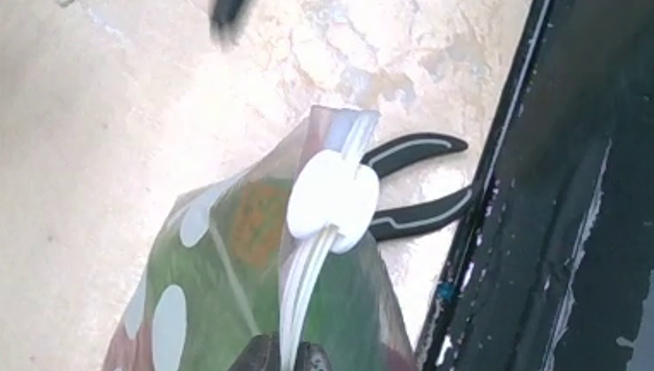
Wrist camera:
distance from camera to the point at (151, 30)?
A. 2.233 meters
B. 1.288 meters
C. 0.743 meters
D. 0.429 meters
D
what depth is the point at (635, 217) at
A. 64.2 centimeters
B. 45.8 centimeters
B
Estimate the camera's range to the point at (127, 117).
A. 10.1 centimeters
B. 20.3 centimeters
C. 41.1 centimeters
C
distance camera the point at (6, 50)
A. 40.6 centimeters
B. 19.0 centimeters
A
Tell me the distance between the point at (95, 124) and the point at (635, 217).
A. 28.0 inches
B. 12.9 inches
B
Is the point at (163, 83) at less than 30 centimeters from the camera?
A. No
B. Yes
A
